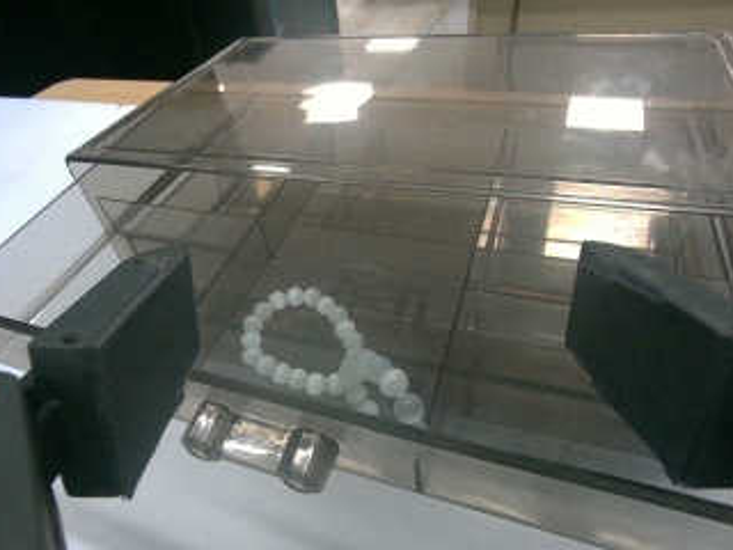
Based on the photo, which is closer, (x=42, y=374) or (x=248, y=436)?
(x=42, y=374)

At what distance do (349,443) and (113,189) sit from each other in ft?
0.458

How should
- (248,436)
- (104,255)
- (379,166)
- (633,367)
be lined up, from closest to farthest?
(633,367) < (248,436) < (379,166) < (104,255)

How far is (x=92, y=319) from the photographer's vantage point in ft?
0.227

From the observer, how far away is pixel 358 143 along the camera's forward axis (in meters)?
0.169

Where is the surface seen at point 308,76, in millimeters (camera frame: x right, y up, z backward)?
(-27, 89, -223)

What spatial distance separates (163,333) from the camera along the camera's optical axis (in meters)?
0.082

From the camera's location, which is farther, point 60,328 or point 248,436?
point 248,436

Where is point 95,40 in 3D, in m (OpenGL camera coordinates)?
(-0.746, 0.645, -1.328)

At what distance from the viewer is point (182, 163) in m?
0.166

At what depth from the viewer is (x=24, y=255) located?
163 mm

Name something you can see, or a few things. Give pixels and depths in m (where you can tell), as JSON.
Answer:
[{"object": "drawer", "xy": [303, 299], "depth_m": 0.156}, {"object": "clear knob handle", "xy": [259, 443]}]

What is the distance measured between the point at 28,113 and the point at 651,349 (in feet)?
1.993

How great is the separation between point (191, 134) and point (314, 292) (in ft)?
0.280

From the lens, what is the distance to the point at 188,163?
16.5cm

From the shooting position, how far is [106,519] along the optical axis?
0.610ft

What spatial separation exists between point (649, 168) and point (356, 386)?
0.325 feet

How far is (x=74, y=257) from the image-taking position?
0.184m
